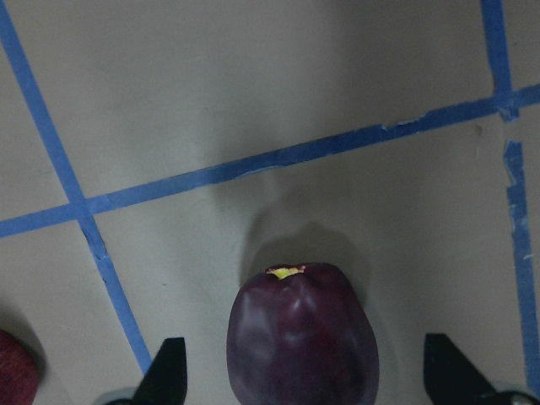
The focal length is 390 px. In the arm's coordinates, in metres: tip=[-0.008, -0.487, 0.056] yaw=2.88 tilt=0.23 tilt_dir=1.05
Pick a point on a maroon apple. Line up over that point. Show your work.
Maroon apple: pixel (303, 337)
Where the gripper would land: (302, 339)
Gap right in the picture ~ 0.000 m
Gap up in the picture ~ 0.000 m
Picture right, in the arm's axes = (cos(yaw), sin(yaw)) = (cos(2.88), sin(2.88)) = (-0.966, 0.259)
Picture up, in the arm's axes = (-sin(yaw), cos(yaw)) = (-0.259, -0.966)
Move = gap right * picture right + gap up * picture up = 0.000 * (-0.966, 0.259) + 0.000 * (-0.259, -0.966) = (0.000, 0.000) m
Target = tip + move = (-0.008, -0.487) + (0.000, 0.000) = (-0.008, -0.487) m
Distance to move = sqrt(0.000**2 + 0.000**2) = 0.000 m
Lined up to begin with (within 0.02 m)? 0.000 < 0.02, so yes
